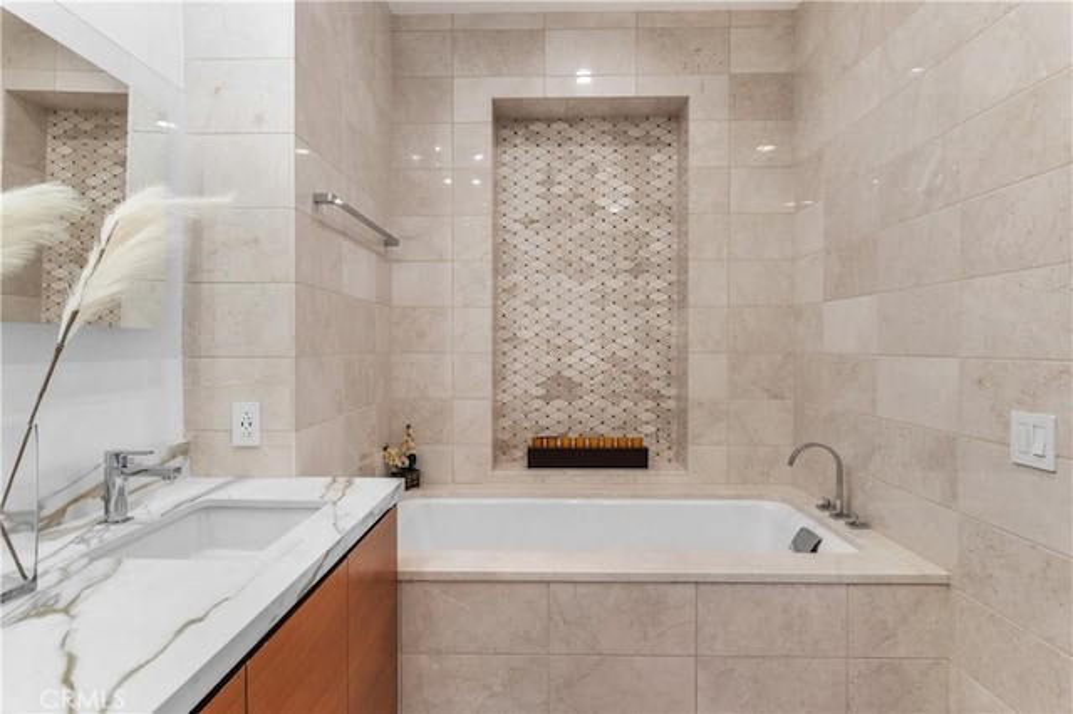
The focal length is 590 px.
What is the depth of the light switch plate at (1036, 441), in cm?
133.4
